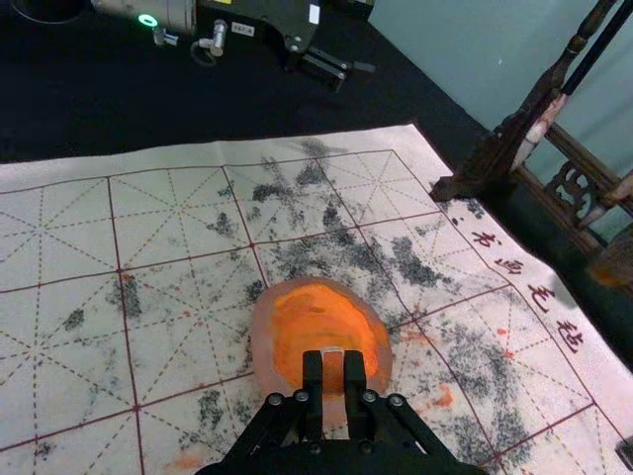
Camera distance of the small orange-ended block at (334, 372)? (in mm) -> 152 millimeters.
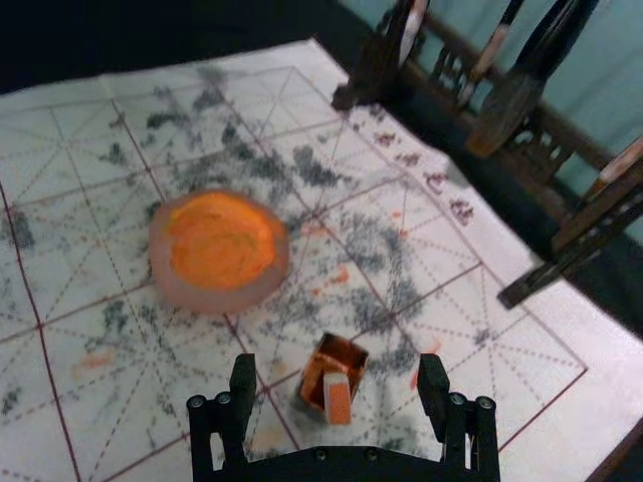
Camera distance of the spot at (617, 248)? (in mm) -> 348 millimeters.
